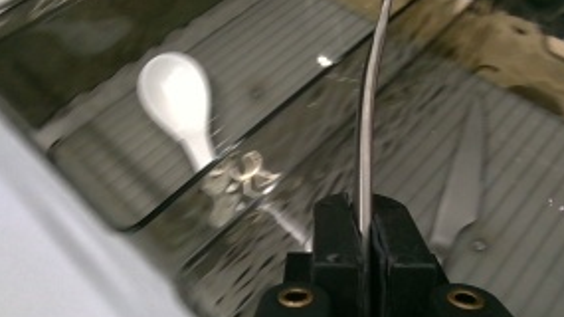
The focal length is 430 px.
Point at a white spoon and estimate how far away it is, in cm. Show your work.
Pixel: (175, 86)
Opposite edges: (150, 60), (209, 132)
Apparent size = √((209 − 150)² + (132 − 60)²) = 93 px
Physical size ≈ 6.6 cm
Distance = focal length × physical size / apparent size = 430 × 6.6 / 93 = 30.5 cm
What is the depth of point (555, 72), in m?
0.276
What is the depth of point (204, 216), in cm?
20.1
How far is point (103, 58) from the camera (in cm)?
32.6
